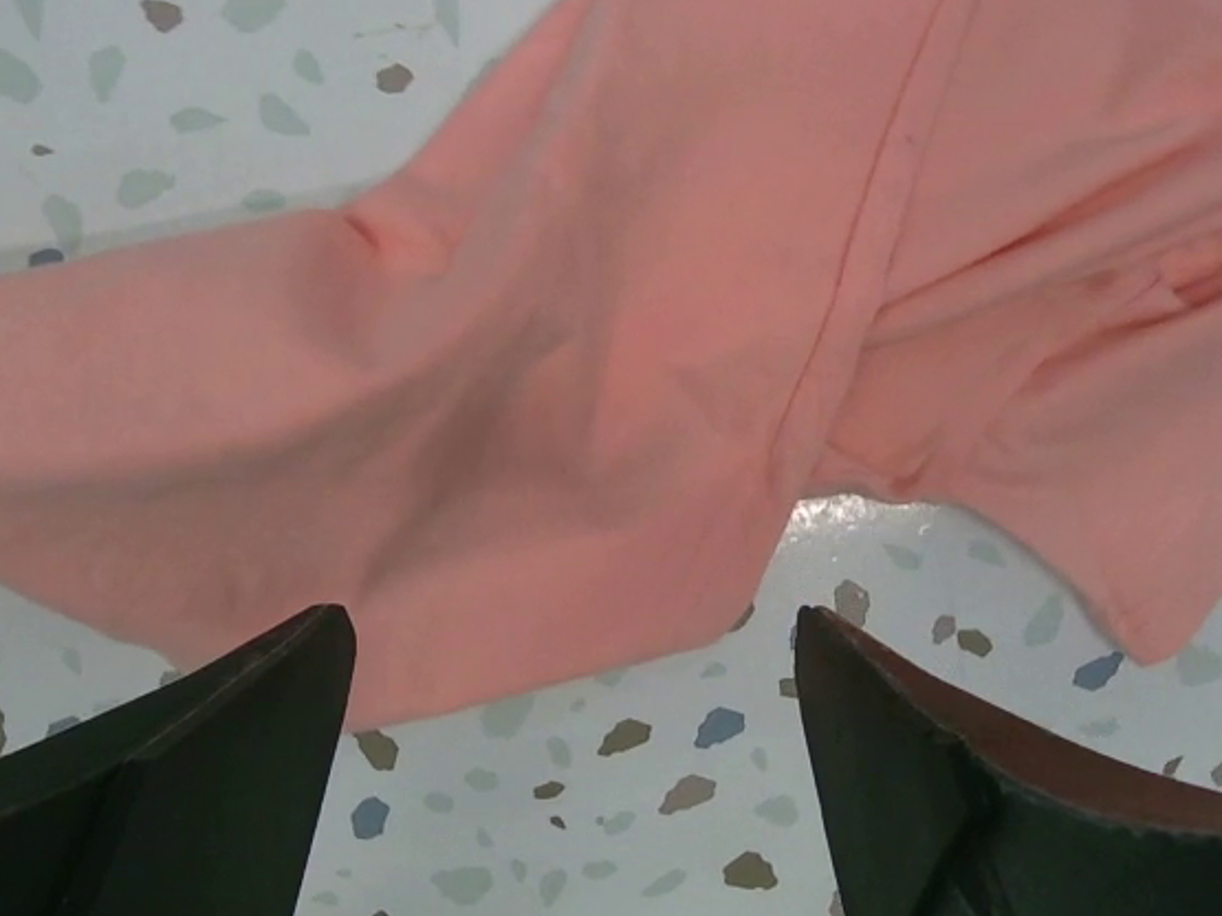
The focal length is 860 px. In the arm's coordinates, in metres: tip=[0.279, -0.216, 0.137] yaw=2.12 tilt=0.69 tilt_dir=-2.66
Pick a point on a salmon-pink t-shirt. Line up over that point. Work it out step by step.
Salmon-pink t-shirt: at (890, 221)
Where the gripper would land: (564, 500)
Error right in the image ~ 0.101 m
Error up in the image ~ 0.086 m
Image right, in the arm's axes = (cos(yaw), sin(yaw)) = (cos(2.12), sin(2.12)) = (-0.522, 0.853)
Image up, in the arm's axes = (-sin(yaw), cos(yaw)) = (-0.853, -0.522)
Move = error right * image right + error up * image up = 0.101 * (-0.522, 0.853) + 0.086 * (-0.853, -0.522) = (-0.126, 0.041) m
Target = tip + move = (0.279, -0.216) + (-0.126, 0.041) = (0.153, -0.175) m
Length of the move = sqrt((-0.126)**2 + 0.041**2) = 0.133 m
Lined up to begin with (within 0.02 m)? 0.133 >= 0.02, so no
